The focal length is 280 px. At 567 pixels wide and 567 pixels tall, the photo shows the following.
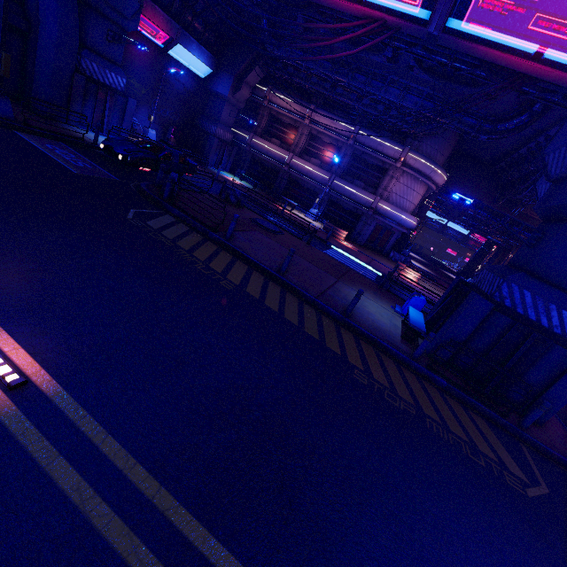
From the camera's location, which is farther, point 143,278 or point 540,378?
point 540,378

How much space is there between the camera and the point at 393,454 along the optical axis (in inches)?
217

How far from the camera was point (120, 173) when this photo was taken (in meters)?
13.6

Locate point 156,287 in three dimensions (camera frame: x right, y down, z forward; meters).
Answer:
(-3.04, 0.10, 6.78)

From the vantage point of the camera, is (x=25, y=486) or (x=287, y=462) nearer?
(x=25, y=486)

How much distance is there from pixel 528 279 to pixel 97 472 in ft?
39.9

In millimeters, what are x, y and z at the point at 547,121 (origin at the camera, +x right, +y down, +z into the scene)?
(16284, -9989, 17516)

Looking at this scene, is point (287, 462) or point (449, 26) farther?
point (449, 26)

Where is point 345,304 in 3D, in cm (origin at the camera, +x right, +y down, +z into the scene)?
(242, 82, 1116)

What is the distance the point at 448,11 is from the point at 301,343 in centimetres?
945

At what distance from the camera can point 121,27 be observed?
56.2 ft

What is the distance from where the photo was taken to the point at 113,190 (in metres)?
11.1

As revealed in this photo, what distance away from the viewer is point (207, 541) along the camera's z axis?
10.1 ft

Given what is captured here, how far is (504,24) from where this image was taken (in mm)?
6988

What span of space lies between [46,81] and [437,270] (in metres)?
45.5

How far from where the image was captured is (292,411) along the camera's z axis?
530cm

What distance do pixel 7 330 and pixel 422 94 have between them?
75.3 feet

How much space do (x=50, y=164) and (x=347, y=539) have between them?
14050 millimetres

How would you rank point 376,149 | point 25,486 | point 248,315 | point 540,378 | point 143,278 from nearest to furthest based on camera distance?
point 25,486
point 143,278
point 248,315
point 540,378
point 376,149

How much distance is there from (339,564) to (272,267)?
8744 mm

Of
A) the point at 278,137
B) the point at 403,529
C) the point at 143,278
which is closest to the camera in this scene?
the point at 403,529

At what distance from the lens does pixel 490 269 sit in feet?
36.9

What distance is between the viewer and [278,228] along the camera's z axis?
17359mm
